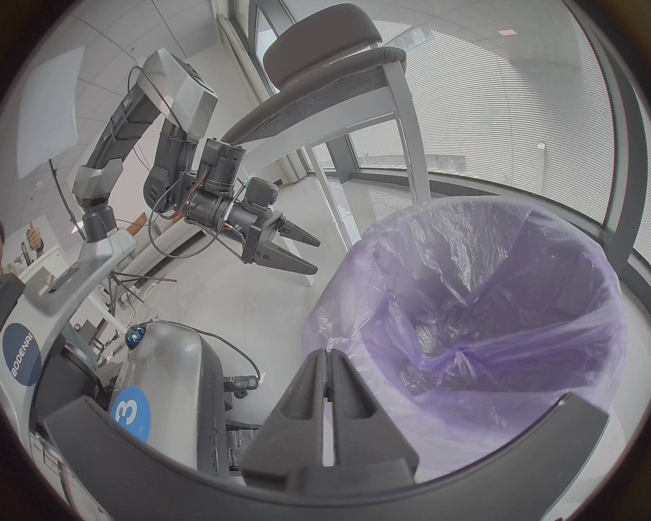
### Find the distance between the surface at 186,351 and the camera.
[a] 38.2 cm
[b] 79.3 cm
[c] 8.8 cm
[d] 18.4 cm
[d]

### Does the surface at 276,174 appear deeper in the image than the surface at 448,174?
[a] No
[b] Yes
[b]

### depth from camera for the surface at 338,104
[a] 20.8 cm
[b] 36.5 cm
[a]

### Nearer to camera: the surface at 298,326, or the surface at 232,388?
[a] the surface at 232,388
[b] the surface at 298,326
[a]

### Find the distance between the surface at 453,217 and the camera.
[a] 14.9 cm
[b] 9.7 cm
[a]

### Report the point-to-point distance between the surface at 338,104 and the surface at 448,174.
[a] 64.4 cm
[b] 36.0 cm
[a]

